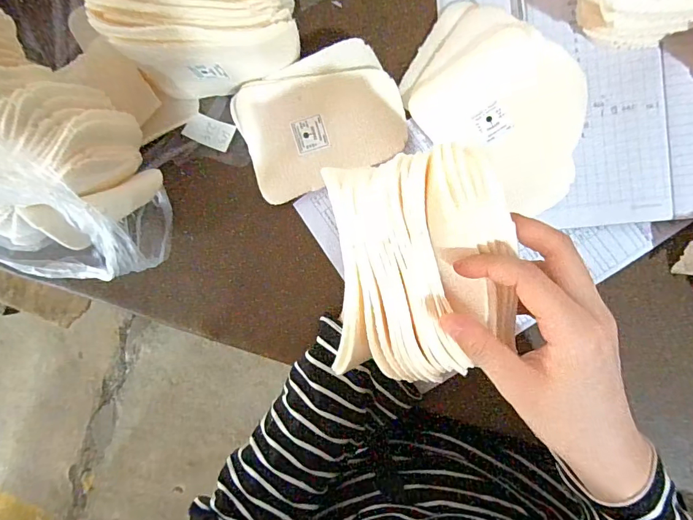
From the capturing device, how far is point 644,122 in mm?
344

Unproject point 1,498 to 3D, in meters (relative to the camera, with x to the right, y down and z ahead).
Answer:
(-0.997, 0.688, 1.215)

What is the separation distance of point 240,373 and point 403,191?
3.365 ft

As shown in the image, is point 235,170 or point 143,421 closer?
point 235,170

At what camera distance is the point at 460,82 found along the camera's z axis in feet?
1.133

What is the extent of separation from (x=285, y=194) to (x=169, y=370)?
948 millimetres

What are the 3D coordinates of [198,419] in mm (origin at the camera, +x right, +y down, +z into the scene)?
(-411, 442, 1167)

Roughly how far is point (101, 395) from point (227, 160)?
108.2cm

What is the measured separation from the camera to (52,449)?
118.1 cm

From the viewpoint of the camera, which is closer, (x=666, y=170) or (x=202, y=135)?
(x=666, y=170)

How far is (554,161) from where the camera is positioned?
13.71 inches

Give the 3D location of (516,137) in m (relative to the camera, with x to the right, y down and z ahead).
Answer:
(0.141, -0.102, 0.349)

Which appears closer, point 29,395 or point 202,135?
point 202,135

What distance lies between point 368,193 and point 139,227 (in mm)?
263

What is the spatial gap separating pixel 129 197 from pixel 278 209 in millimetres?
126

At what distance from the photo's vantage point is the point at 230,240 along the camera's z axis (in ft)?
1.321

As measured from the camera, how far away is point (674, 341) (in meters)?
0.353

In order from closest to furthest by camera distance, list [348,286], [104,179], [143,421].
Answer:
[348,286] < [104,179] < [143,421]

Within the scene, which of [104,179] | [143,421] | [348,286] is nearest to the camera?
[348,286]

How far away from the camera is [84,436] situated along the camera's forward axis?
1171 mm

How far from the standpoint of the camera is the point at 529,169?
354mm

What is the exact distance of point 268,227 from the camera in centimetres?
39.7
